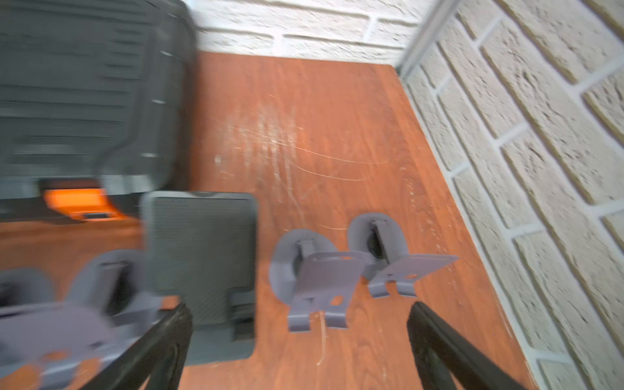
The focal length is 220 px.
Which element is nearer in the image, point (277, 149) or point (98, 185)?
point (98, 185)

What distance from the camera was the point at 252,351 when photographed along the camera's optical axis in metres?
0.211

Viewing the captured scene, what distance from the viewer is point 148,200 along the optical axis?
0.417ft

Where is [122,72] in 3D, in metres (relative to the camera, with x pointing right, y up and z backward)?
(-0.178, 0.110, -0.218)

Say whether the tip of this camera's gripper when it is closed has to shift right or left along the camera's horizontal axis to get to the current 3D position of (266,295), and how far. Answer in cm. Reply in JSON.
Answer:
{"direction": "left", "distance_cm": 3.7}

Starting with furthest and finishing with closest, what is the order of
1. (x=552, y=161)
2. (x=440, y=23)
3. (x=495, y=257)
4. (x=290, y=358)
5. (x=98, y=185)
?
(x=440, y=23)
(x=495, y=257)
(x=552, y=161)
(x=290, y=358)
(x=98, y=185)

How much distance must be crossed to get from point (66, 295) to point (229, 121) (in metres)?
0.248

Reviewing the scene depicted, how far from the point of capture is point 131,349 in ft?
0.229

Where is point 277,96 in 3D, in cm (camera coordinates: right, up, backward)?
(-3.9, 14.8, -36.7)

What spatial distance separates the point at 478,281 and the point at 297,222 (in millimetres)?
263

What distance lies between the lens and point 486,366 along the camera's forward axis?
0.201 feet

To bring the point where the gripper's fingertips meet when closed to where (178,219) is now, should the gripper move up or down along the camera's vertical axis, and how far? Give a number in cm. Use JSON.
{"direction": "up", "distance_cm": 3.5}

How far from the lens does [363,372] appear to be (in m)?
0.232

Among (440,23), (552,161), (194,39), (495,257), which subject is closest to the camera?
(552,161)

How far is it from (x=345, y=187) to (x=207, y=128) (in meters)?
0.211

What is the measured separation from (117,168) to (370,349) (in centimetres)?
29.6

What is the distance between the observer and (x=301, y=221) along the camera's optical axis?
278 millimetres

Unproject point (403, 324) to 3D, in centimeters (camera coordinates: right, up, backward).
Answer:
(12.1, -14.7, -25.8)

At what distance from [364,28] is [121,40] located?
1.235ft

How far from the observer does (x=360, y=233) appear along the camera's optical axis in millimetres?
288

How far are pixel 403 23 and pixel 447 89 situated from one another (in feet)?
0.471

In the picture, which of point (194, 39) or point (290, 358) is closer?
point (290, 358)

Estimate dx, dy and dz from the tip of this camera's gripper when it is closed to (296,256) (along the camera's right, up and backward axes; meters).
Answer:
(-0.006, -0.021, -0.162)

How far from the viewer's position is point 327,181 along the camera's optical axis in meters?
0.312

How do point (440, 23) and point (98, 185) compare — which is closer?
point (98, 185)

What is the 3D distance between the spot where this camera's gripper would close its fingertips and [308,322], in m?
0.160

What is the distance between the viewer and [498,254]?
31.1 cm
